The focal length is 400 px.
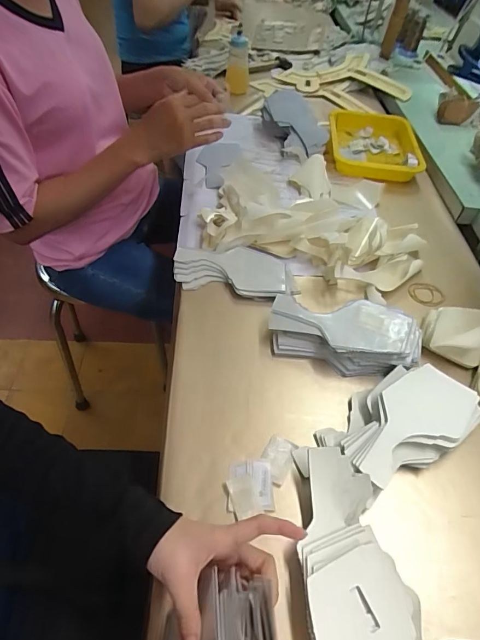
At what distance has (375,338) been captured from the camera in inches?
21.08

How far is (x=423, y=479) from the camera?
18.72 inches

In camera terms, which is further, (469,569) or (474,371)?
(474,371)

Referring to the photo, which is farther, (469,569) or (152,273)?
(152,273)

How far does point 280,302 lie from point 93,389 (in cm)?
90.2

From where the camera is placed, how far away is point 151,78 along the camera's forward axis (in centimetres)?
77.4

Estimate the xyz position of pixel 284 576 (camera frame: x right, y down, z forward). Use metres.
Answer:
(0.045, 0.260, 0.408)

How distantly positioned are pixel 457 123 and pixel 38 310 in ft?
4.827

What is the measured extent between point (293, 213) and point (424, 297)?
0.256 metres

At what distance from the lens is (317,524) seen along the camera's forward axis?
41.1cm

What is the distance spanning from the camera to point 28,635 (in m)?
0.433

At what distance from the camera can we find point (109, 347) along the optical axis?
4.312ft

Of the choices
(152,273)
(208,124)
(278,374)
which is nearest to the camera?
(278,374)

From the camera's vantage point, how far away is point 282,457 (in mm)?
473

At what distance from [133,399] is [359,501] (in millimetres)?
946

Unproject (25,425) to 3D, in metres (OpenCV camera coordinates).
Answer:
(-0.213, 0.105, 0.401)

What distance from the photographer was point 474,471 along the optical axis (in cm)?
48.5

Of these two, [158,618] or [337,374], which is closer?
[158,618]

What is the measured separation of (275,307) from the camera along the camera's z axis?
57.5cm

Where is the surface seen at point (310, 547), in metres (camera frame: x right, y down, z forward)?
(0.070, 0.223, 0.396)

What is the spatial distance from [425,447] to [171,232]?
742mm

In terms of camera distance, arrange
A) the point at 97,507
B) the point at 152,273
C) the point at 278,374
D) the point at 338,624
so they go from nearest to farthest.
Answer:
the point at 338,624, the point at 97,507, the point at 278,374, the point at 152,273

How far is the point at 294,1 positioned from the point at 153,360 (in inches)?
48.61
